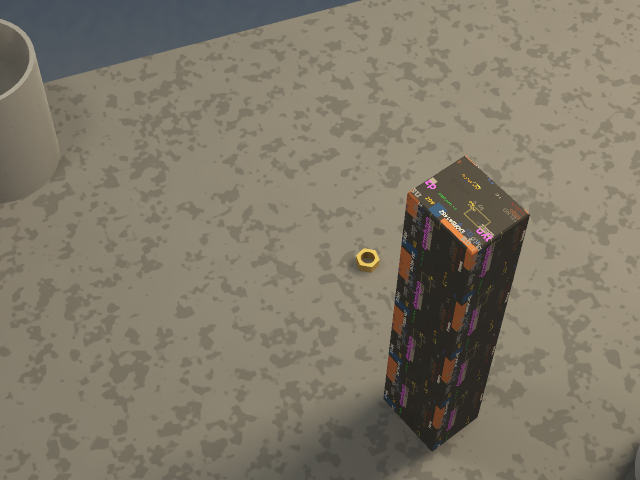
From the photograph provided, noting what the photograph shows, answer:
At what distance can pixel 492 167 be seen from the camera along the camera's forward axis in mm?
810

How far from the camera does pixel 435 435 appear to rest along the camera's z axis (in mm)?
674

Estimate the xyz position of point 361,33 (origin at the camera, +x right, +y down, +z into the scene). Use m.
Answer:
(0.030, -0.148, 0.878)

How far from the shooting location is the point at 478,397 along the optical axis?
678mm

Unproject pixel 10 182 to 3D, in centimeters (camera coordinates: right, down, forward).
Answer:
(-19.6, -3.6, 77.4)

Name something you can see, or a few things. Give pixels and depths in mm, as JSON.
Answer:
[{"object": "box", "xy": [450, 298], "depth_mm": 568}]

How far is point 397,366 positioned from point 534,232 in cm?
16.5

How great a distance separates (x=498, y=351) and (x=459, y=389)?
0.298 ft

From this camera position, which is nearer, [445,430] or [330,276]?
[445,430]

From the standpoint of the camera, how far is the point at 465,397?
663 millimetres

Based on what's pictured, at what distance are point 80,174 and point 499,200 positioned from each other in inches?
13.80

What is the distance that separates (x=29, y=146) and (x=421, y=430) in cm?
29.8

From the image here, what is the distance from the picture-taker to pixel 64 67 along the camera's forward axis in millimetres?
2100

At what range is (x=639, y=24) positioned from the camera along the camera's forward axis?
88.7 cm

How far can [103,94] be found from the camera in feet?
2.763

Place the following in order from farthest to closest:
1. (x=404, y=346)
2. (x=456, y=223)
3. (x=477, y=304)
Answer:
(x=404, y=346), (x=477, y=304), (x=456, y=223)

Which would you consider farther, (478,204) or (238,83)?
(238,83)

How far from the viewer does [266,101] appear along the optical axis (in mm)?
840
